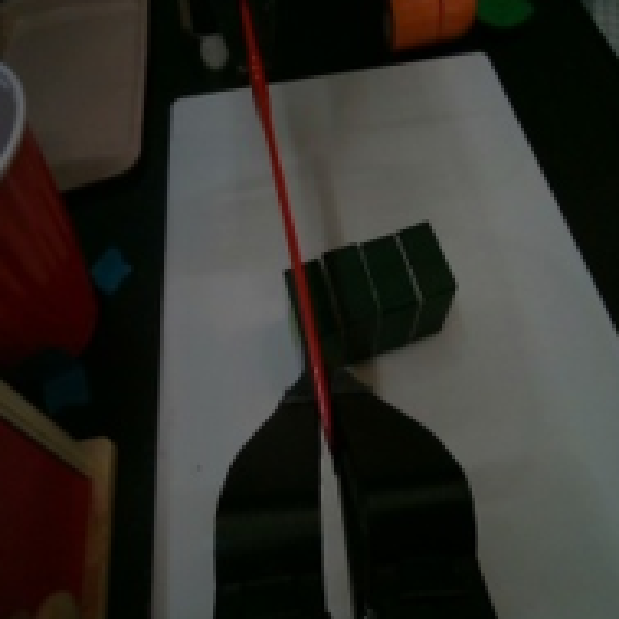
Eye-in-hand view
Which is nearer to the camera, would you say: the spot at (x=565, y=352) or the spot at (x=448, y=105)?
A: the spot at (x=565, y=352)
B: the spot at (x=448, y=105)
A
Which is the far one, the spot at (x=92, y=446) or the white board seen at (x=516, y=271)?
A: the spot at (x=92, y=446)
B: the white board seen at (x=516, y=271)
B
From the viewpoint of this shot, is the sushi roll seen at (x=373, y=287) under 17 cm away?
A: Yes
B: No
B
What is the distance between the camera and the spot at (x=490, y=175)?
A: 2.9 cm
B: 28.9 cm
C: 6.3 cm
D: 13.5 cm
B
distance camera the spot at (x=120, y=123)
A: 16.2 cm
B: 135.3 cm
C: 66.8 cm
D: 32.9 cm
D
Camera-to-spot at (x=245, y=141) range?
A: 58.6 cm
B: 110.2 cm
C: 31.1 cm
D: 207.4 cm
C
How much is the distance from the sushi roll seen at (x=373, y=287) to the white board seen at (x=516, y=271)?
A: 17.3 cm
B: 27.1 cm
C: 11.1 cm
C
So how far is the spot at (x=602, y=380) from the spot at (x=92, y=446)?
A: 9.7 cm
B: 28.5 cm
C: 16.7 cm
B
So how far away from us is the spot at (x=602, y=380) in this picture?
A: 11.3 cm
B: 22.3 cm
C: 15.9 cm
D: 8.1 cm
B
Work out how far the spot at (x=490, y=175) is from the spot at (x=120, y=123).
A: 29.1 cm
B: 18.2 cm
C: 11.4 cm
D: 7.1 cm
A
